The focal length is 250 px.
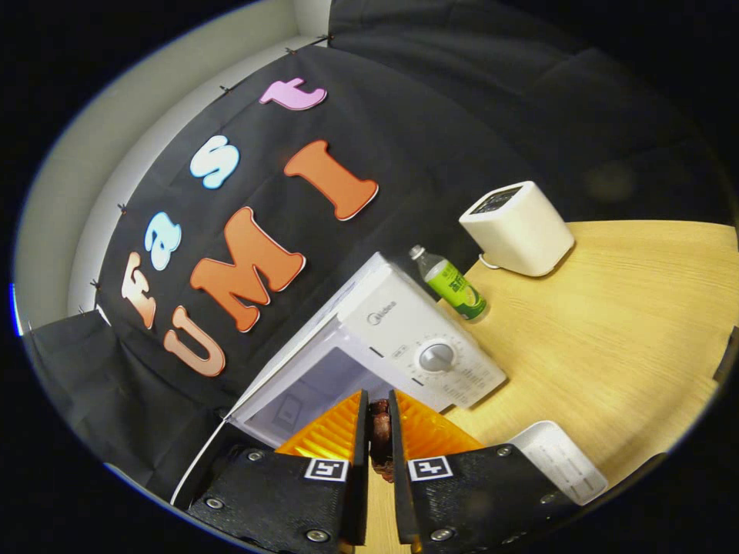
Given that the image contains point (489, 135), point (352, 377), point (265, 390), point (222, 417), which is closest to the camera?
point (265, 390)

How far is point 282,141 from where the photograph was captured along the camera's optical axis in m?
0.655

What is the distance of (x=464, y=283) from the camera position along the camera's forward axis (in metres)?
0.433

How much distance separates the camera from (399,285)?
0.766 feet

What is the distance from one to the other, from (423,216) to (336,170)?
0.997 feet

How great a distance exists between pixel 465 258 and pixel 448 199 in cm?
21.0

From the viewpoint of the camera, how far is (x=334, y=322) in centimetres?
27.3

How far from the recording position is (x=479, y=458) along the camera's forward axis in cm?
5.4

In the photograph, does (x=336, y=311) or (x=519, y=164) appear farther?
(x=519, y=164)

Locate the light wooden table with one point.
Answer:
[620, 338]

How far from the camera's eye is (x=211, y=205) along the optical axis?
684mm

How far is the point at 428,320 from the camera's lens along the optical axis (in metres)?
0.239

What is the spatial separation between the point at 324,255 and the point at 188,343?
70.2cm

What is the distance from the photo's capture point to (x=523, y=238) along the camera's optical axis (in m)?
0.330

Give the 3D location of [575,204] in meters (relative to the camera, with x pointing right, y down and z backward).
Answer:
(0.704, -0.291, -0.590)

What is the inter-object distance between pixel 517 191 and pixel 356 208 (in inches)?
18.20

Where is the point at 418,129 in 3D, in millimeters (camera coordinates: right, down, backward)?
(152, -535, -644)

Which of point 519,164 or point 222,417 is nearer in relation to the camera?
point 519,164
